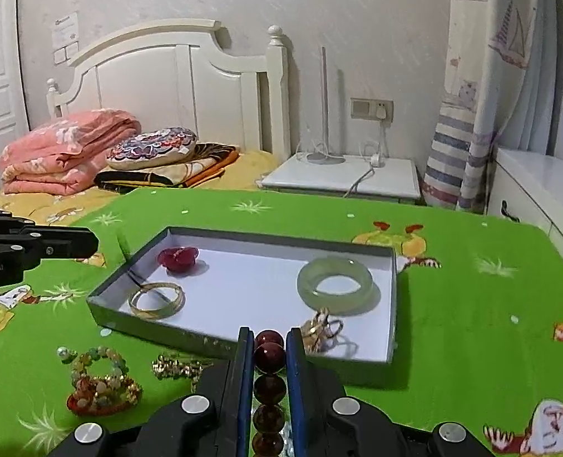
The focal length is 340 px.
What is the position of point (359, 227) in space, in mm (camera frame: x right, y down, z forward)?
(113, -3, 487)

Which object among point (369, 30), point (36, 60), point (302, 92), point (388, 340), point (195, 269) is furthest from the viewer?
point (36, 60)

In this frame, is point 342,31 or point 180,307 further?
point 342,31

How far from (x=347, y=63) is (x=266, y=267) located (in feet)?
3.829

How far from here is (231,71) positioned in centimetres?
138.0

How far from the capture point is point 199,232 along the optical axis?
0.433 m

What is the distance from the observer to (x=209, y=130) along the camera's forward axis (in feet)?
5.064

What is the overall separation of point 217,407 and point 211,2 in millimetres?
1647

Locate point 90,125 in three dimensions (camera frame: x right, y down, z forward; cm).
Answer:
(-86.5, -49.1, 135.1)

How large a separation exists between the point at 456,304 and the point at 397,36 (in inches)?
47.94

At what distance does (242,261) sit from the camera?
1.343 feet

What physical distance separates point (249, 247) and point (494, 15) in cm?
77.3

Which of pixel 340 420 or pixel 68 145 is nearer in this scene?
pixel 340 420

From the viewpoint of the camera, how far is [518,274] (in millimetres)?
356

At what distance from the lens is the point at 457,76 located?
0.901 m

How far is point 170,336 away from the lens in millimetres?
278

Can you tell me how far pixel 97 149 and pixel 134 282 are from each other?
1.270m

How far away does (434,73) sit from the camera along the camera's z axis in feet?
3.845

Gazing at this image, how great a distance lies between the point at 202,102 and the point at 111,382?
4.776 feet

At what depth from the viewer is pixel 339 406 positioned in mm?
69

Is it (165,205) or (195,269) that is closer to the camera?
(195,269)

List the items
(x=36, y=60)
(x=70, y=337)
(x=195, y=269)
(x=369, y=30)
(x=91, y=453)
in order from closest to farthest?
(x=91, y=453) → (x=70, y=337) → (x=195, y=269) → (x=369, y=30) → (x=36, y=60)

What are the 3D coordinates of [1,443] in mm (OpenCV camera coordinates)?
(-236, 176, 171)
